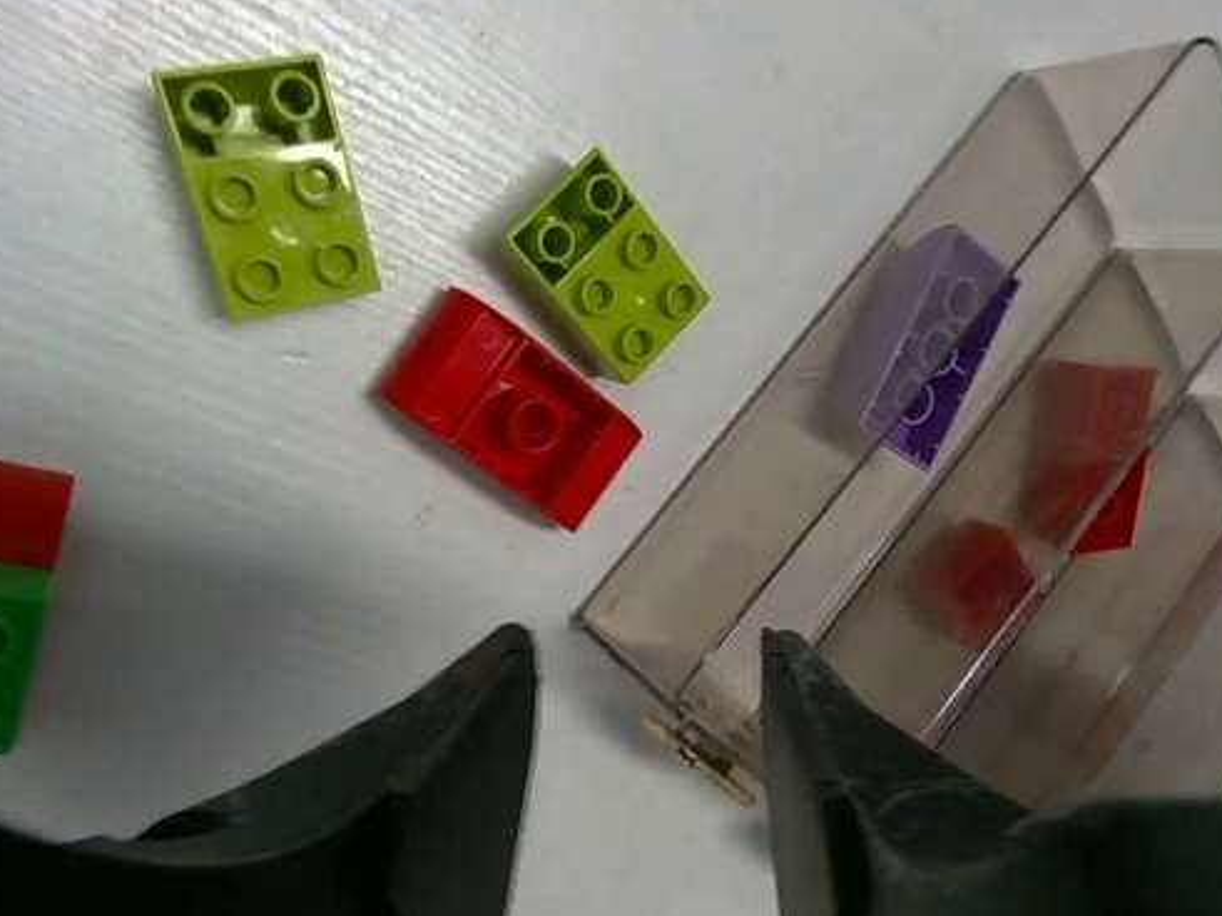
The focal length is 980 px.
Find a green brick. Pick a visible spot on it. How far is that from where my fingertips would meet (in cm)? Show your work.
Where the fingertips would meet: pixel (645, 649), depth ≈ 14.9 cm
Green brick: pixel (255, 125), depth ≈ 19.2 cm
Forward = object depth − fingertip depth = 19.2 − 14.9 = 4.3 cm
Right of the fingertips ≈ -7.9 cm
Down from the fingertips ≈ -9.9 cm
Straight-line distance = √(forward² + right² + down²) = √(4.3² + (-7.9)² + (-9.9)²) = 13.4 cm
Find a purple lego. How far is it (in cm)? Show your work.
Pixel: (929, 332)
Edge pixels: (878, 431), (972, 236)
Size in pixels = √((972 − 878)² + (431 − 236)²) = 216 px
Physical size ≈ 6.2 cm
Depth = focal length × physical size / size in pixels = 980 × 6.2 / 216 = 28.1 cm
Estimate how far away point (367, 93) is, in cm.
21.5
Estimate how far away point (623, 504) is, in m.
0.274
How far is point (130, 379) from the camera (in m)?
0.207
